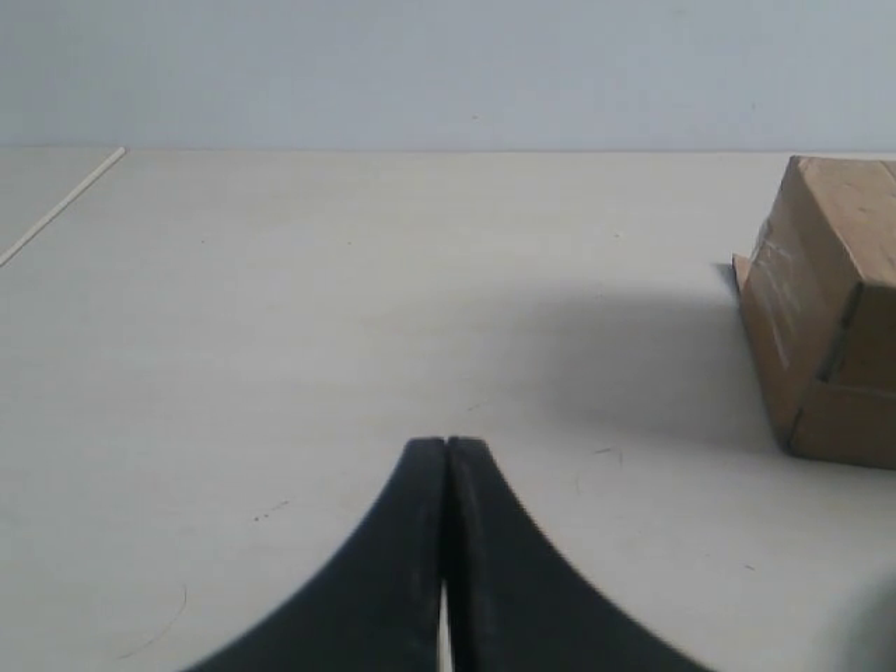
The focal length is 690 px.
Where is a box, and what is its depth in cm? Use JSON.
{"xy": [816, 283], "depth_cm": 32.4}
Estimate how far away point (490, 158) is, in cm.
64.4
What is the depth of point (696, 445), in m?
0.349
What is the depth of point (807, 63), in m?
0.590
